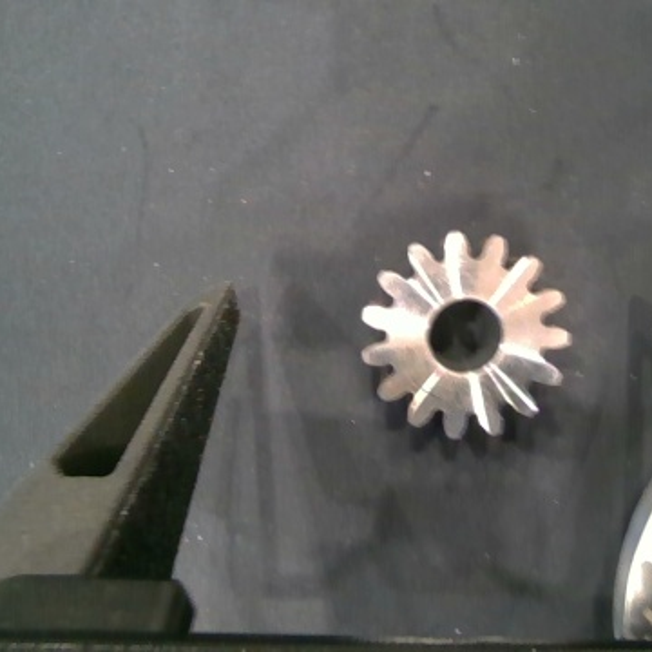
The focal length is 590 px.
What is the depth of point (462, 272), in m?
0.132
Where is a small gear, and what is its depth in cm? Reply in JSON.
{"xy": [464, 345], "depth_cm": 14.0}
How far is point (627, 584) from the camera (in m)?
0.145
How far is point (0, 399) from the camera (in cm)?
14.8
